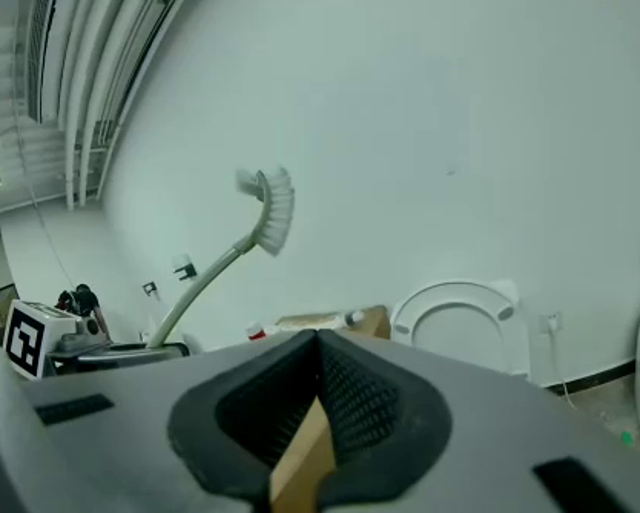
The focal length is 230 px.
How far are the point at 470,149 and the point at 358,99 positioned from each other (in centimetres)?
37.4

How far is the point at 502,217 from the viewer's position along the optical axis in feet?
1.84

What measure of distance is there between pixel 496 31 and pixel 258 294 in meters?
1.44

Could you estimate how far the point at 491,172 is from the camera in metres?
0.53

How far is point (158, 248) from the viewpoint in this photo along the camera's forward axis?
1745 millimetres

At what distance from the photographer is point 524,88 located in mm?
385

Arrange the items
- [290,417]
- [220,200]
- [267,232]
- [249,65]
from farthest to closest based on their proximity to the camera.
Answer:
[220,200] → [249,65] → [267,232] → [290,417]

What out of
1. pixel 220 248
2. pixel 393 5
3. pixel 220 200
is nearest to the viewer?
pixel 393 5

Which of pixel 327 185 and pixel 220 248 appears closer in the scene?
pixel 327 185

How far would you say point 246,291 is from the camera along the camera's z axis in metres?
1.28

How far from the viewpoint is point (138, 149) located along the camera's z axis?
4.598ft

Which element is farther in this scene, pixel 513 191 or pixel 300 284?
pixel 300 284

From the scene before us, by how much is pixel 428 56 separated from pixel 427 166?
0.33 m

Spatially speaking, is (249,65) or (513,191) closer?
(513,191)

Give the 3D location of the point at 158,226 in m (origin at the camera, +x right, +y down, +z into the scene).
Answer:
(-1.264, -0.190, 1.610)

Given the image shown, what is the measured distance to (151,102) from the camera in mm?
1131

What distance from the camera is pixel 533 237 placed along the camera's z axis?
534 mm

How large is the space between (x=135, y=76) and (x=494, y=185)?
215.2 cm

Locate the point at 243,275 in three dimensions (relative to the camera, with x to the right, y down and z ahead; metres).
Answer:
(-0.414, 0.111, 1.244)

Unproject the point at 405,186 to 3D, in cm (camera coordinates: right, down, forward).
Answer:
(26.6, -20.8, 66.4)

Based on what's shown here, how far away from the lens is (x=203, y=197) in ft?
3.87

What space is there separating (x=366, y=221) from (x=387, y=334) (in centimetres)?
42.6

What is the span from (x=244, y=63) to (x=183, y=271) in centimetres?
141.6
